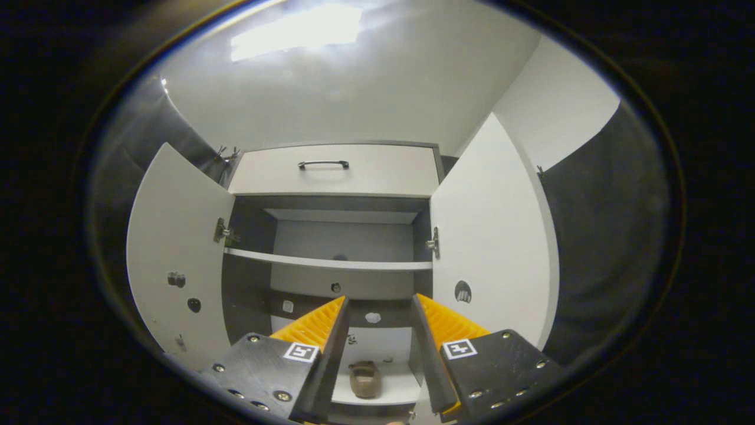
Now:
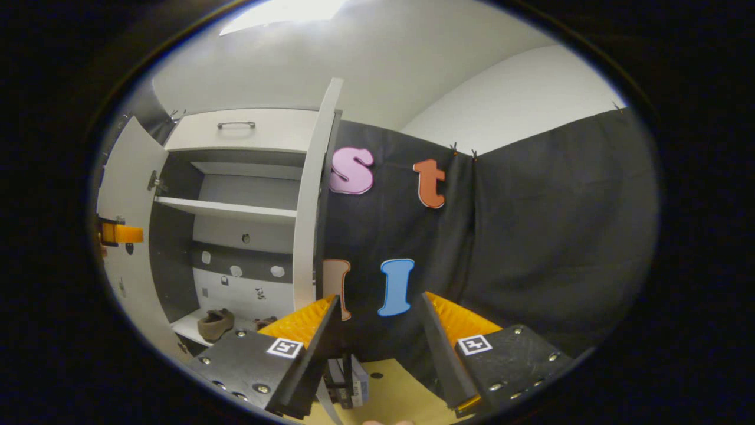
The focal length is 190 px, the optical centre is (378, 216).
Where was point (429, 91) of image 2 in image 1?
[474, 111]
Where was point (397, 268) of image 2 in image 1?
hidden
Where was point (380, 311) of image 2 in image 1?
hidden
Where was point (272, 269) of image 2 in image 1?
[367, 316]
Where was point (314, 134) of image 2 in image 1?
[534, 197]
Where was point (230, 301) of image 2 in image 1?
hidden
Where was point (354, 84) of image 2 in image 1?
[403, 114]
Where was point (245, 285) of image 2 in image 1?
hidden
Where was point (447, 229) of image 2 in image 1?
hidden
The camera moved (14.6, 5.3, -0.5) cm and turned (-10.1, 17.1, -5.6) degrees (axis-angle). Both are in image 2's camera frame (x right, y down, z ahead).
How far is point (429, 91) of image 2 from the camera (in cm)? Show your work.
In image 1: (474, 111)
Lens distortion: too large to triangulate
Depth ≈ 155.4 cm
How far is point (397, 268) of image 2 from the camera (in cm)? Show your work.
In image 1: hidden, so can't triangulate
Depth ≈ 75.1 cm
